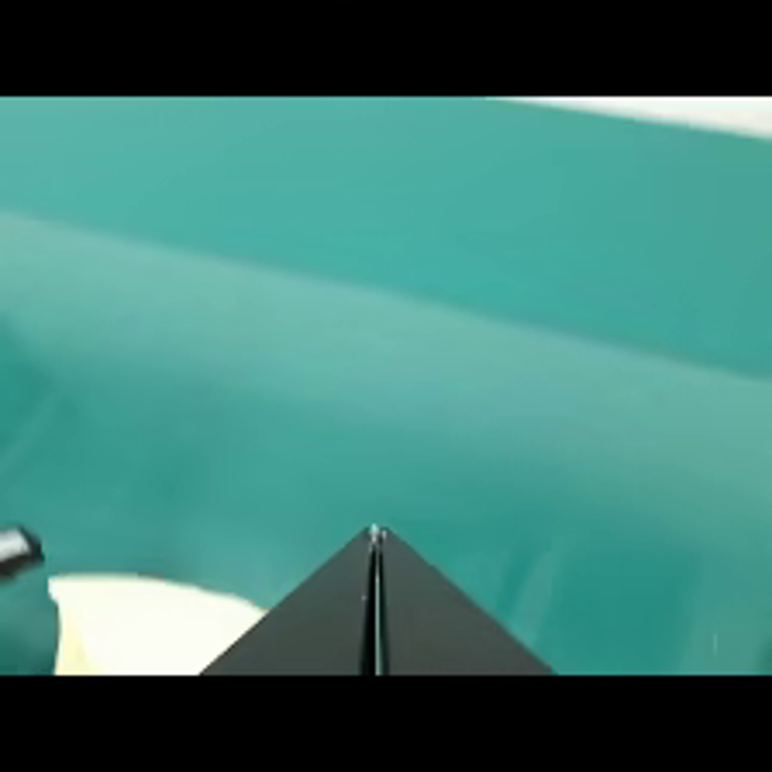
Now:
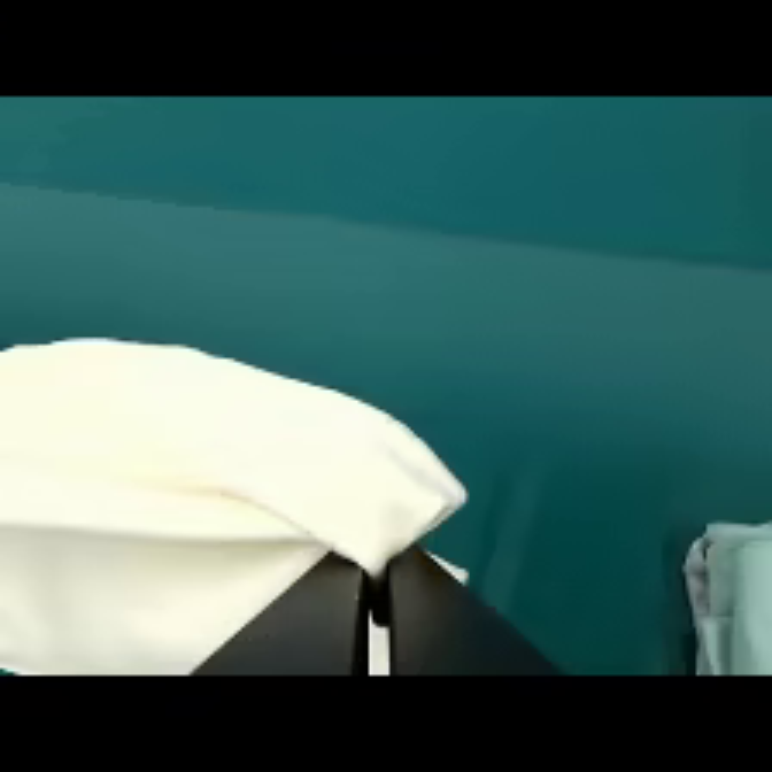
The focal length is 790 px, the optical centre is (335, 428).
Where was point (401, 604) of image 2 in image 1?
on the gripper
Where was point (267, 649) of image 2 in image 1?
on the gripper
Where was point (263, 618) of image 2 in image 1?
on the gripper
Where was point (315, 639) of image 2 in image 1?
on the gripper
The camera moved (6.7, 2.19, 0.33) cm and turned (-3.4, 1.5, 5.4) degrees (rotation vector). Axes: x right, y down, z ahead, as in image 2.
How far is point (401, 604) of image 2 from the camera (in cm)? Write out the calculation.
Same point in image 1: it moves with the camera, so can't triangulate
Estimated depth ≈ 12.9 cm
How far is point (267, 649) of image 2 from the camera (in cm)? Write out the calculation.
Same point in image 1: it moves with the camera, so can't triangulate
Estimated depth ≈ 11.1 cm
